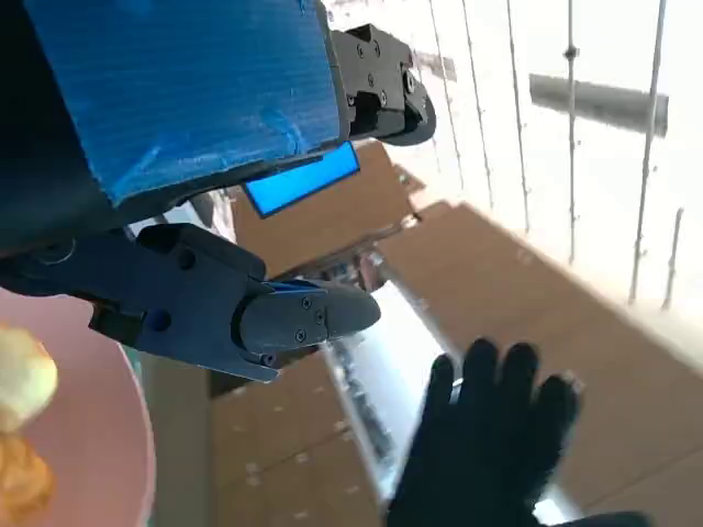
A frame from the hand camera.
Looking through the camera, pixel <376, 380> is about 2.74 metres away.
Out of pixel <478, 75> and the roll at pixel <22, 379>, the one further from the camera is pixel <478, 75>.
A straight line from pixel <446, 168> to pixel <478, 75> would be 1.20 metres long.
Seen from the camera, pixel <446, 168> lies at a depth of 4.70 metres.
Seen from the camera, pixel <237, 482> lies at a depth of 2.09 metres.
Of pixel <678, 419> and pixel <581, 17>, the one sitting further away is pixel <581, 17>.
